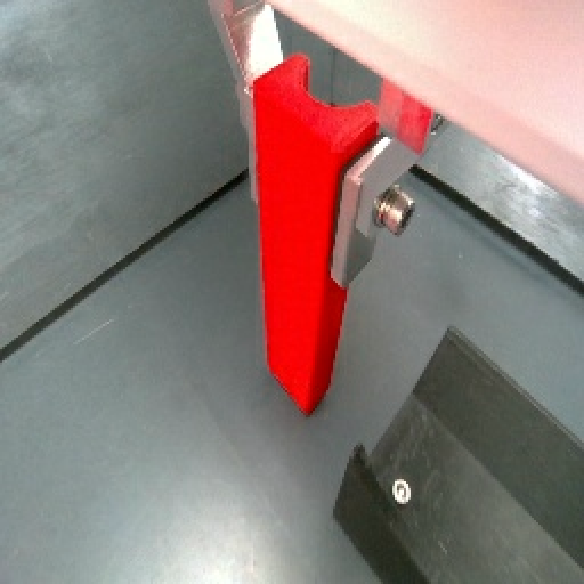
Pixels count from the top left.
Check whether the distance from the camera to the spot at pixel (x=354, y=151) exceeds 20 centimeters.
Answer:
No
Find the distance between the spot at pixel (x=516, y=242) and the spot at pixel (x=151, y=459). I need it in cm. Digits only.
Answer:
30.3
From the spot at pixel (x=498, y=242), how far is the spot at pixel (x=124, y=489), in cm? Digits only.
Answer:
31.1
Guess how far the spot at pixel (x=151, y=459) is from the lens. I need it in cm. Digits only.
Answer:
21.6
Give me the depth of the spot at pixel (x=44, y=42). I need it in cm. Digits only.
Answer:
24.9
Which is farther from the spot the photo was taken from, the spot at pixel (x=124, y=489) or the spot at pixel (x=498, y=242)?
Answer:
spot at pixel (x=498, y=242)
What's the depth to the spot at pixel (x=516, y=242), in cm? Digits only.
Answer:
29.2
